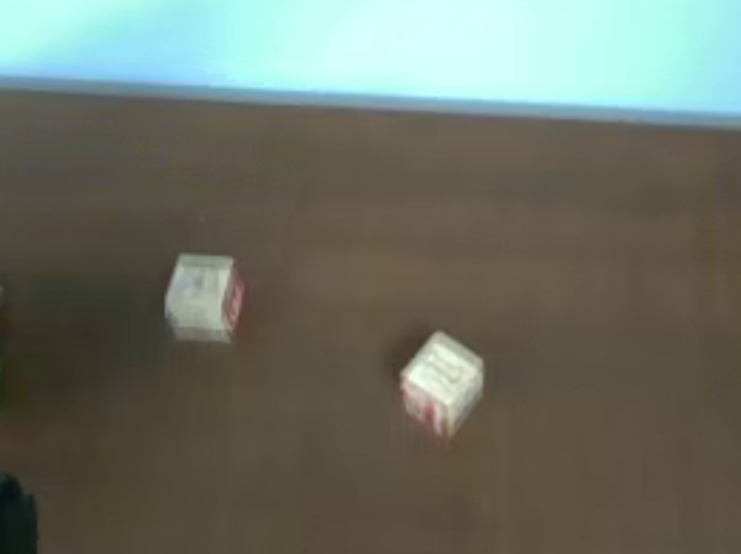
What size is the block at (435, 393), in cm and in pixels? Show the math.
Real span ≈ 4.2 cm
Opposite edges: (418, 418), (465, 351)
Span in the image = sqrt((465 - 418)^2 + (418 - 351)^2) = 82 px
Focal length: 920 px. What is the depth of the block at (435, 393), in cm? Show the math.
Distance from the camera = focal length * real span / span in the image = 920 * 4.2 / 82 = 47.1 cm
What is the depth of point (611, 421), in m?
0.473
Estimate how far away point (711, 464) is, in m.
0.459
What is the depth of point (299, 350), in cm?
50.0
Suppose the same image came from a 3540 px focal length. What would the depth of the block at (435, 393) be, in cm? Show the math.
Distance from the camera = focal length * real span / span in the image = 3540 * 4.2 / 82 = 181.3 cm
